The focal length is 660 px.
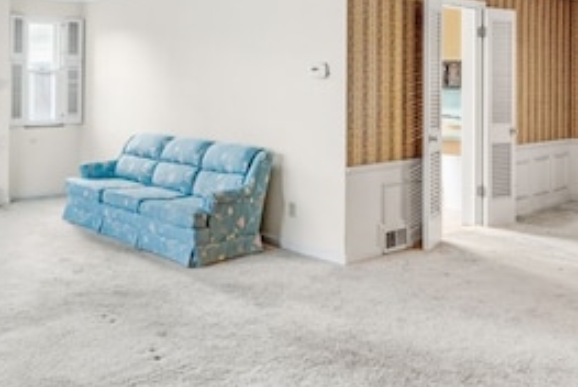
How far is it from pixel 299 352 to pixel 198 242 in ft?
5.53

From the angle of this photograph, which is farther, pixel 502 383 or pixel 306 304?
pixel 306 304

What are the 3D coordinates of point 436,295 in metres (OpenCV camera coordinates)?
(0.93, 0.64, 4.57)

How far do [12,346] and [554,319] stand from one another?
3.07 m

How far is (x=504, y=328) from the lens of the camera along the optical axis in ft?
13.2

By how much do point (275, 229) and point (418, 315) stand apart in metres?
1.82

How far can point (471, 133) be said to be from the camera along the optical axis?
673 centimetres

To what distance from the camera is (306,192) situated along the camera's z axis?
17.7 feet

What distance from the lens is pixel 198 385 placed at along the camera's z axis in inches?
123

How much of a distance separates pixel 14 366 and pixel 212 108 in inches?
134

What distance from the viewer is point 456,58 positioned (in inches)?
328

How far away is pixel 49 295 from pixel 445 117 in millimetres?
5366

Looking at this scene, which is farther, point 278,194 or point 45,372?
point 278,194

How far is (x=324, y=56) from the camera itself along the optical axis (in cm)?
510

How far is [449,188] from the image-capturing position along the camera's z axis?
7.97 m

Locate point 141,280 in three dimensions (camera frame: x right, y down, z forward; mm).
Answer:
(-1046, 594, 4674)

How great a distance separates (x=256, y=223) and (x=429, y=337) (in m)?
1.98

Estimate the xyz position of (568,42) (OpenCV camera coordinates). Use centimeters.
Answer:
(319, -178, 792)

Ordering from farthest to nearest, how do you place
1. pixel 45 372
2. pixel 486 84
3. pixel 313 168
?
pixel 486 84 > pixel 313 168 > pixel 45 372

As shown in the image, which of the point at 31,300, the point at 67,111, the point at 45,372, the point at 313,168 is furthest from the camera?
the point at 67,111

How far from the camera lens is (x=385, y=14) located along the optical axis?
5.32m

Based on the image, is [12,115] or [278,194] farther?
[12,115]

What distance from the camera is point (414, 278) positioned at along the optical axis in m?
4.95
